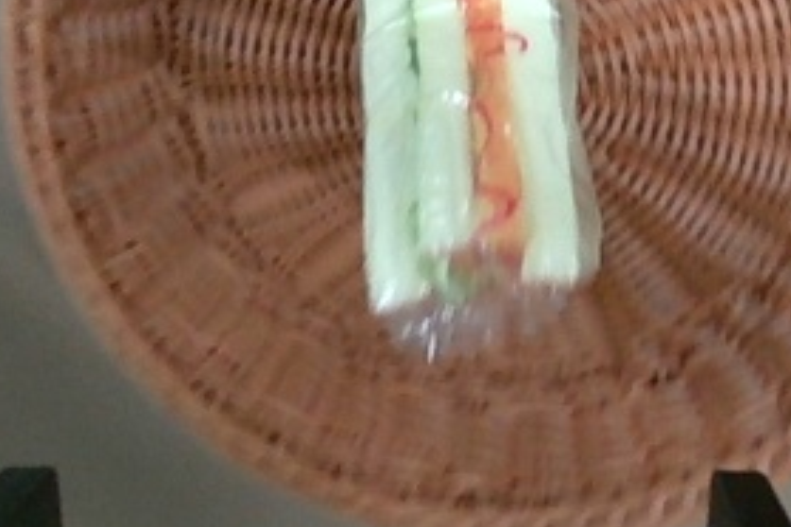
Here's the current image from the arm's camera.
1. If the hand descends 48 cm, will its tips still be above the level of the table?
Nope.
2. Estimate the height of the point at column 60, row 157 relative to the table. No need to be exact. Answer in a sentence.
Its height is 5 cm.
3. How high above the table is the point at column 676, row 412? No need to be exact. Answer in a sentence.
It's 3 cm up.
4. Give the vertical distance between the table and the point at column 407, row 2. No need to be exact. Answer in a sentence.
It's 8 cm up.
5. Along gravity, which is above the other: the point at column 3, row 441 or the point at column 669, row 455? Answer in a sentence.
It's the point at column 669, row 455.
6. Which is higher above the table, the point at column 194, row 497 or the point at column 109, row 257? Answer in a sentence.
It's the point at column 109, row 257.
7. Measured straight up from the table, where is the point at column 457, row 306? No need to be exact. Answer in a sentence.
It's 12 cm up.
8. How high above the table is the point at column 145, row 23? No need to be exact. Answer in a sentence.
It's 2 cm up.
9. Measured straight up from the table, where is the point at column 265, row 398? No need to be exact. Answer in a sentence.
It's 4 cm up.
